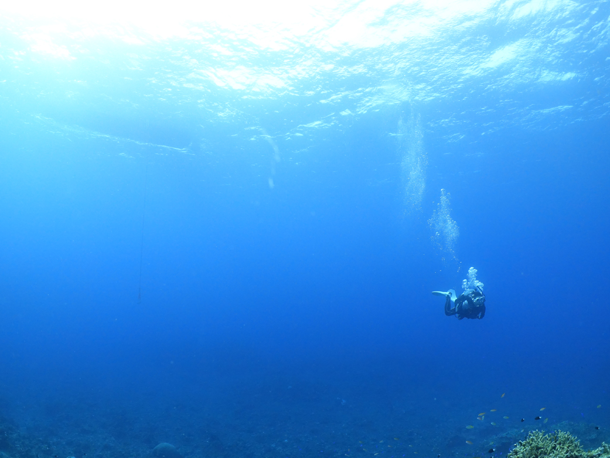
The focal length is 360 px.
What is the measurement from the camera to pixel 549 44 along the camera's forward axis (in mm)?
16898

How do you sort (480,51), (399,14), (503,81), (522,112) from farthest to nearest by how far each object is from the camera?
(522,112)
(503,81)
(480,51)
(399,14)

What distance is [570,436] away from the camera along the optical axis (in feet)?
18.4

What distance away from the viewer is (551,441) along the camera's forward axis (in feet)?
18.0

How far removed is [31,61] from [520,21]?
22.9 metres

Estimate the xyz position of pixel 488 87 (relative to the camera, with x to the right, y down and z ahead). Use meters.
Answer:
(10.49, -8.10, 21.06)

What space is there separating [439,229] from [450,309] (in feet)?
226

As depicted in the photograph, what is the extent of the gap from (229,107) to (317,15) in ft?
31.5

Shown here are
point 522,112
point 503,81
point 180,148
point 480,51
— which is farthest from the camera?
point 180,148

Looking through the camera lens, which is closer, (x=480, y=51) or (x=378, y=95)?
(x=480, y=51)

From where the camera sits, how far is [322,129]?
1025 inches

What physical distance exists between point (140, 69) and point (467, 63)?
1633 cm

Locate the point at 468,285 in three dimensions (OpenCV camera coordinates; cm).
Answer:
(858, 299, 1927)

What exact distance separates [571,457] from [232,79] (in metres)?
19.3

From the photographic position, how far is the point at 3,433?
11216mm

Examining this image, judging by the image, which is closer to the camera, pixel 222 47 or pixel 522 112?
pixel 222 47

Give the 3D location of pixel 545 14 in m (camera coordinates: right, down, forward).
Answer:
(9.75, -8.70, 14.95)

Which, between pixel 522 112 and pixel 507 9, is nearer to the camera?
pixel 507 9

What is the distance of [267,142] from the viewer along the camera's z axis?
2862cm

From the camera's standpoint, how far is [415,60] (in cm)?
1769

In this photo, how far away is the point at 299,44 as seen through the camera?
1606 cm

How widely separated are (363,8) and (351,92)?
261 inches

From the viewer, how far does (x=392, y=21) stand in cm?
1479
